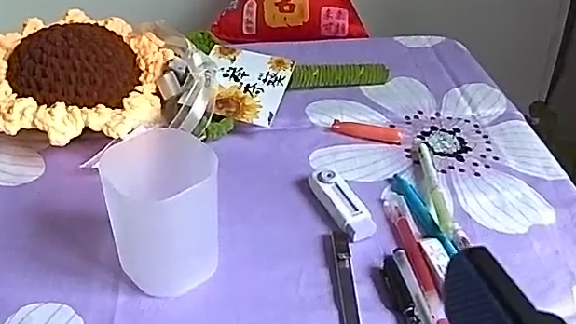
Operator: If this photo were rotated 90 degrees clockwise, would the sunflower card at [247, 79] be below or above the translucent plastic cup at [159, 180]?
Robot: below
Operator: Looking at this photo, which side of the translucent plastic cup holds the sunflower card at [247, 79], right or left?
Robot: right
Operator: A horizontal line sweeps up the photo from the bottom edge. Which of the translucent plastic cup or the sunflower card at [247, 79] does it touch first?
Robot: the translucent plastic cup
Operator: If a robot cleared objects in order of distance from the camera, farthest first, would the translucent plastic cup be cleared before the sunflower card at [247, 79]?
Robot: no
